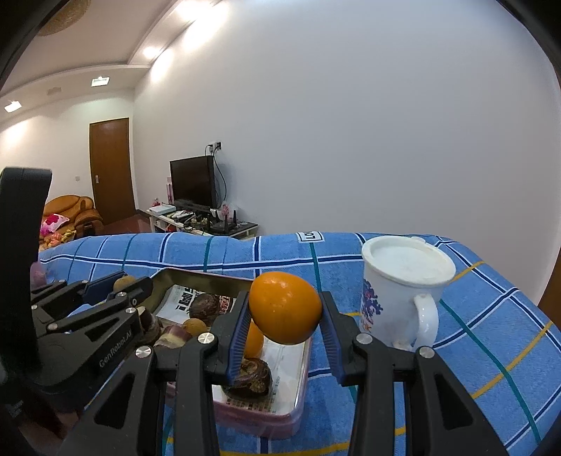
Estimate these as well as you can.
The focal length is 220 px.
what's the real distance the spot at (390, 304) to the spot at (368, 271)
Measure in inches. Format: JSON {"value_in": 1.5}
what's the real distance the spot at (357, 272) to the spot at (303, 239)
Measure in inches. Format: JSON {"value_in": 3.6}
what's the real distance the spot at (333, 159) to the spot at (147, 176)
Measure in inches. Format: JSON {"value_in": 122.6}
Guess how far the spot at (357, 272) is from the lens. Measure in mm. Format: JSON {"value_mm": 280}
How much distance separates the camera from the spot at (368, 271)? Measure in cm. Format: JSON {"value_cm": 18.5}
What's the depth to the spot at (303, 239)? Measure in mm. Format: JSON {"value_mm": 313}
